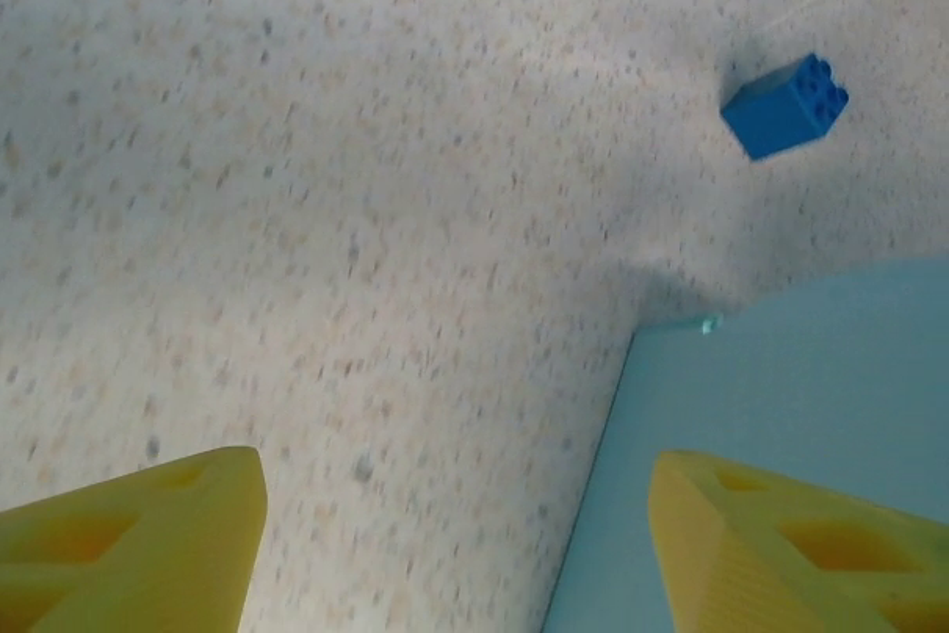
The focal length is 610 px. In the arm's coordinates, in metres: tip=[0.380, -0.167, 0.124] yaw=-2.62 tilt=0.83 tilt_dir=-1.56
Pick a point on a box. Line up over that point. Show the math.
Box: pixel (802, 376)
Going straight down, the gripper lands at: (289, 437)
Gap right in the image ≈ 0.126 m
Gap up in the image ≈ 0.019 m
Image right, in the arm's axes = (cos(yaw), sin(yaw)) = (cos(-2.62), sin(-2.62)) = (-0.867, -0.498)
Image up, in the arm's axes = (-sin(yaw), cos(yaw)) = (0.498, -0.867)
Move = gap right × image right + gap up × image up = 0.126 × (-0.867, -0.498) + 0.019 × (0.498, -0.867) = (-0.100, -0.079) m
Target = tip + move = (0.380, -0.167) + (-0.100, -0.079) = (0.280, -0.246) m
Length of the move = √((-0.100)² + (-0.079)²) = 0.127 m
Lined up before the move (within 0.02 m)? 0.127 ≥ 0.02, so no
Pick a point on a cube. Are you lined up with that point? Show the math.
Cube: pixel (785, 105)
Going straight down, the gripper lands at: (289, 437)
Gap right in the image ≈ 0.213 m
Gap up in the image ≈ 0.145 m
Image right, in the arm's axes = (cos(yaw), sin(yaw)) = (cos(-2.62), sin(-2.62)) = (-0.867, -0.498)
Image up, in the arm's axes = (-sin(yaw), cos(yaw)) = (0.498, -0.867)
Move = gap right × image right + gap up × image up = 0.213 × (-0.867, -0.498) + 0.145 × (0.498, -0.867) = (-0.112, -0.232) m
Target = tip + move = (0.380, -0.167) + (-0.112, -0.232) = (0.268, -0.399) m
Length of the move = √((-0.112)² + (-0.232)²) = 0.258 m
Lined up (within 0.02 m)? 0.258 ≥ 0.02, so no
